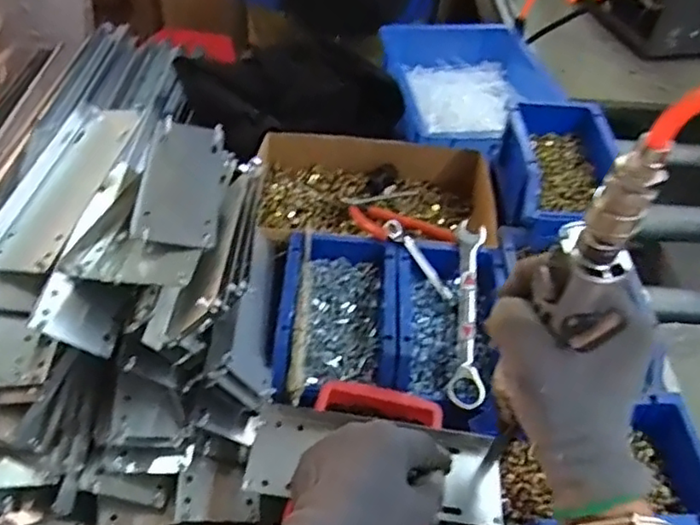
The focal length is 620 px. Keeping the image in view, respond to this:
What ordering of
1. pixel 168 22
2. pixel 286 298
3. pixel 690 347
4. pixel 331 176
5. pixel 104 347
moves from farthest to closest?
pixel 168 22
pixel 331 176
pixel 690 347
pixel 286 298
pixel 104 347

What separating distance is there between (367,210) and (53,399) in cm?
37.4

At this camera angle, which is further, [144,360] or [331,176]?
[331,176]

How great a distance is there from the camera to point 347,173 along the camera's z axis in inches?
29.15

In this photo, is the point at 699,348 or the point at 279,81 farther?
the point at 279,81

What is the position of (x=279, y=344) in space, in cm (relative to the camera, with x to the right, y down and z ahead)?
(-5.8, 6.7, 50.3)

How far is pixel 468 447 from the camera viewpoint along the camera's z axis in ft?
1.53

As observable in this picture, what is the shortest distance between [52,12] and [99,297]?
107.4 centimetres

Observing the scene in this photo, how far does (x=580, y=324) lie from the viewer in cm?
30.6

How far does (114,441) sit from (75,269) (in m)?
0.13

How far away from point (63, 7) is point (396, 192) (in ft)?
3.26

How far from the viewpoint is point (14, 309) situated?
18.08 inches

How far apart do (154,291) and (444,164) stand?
401 millimetres

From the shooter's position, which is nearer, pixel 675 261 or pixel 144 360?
pixel 144 360

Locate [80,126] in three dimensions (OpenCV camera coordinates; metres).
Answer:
(-0.240, -0.121, 0.548)

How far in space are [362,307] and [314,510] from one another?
24.8 cm

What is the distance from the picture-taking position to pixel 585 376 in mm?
311

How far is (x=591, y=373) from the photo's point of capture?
0.31m

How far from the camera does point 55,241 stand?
46.4 centimetres

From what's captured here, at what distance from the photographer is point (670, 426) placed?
47.0 centimetres

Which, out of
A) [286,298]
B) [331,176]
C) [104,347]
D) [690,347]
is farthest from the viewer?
[331,176]

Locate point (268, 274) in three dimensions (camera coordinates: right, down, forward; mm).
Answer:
(-76, 12, 573)

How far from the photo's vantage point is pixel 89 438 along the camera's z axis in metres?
0.46
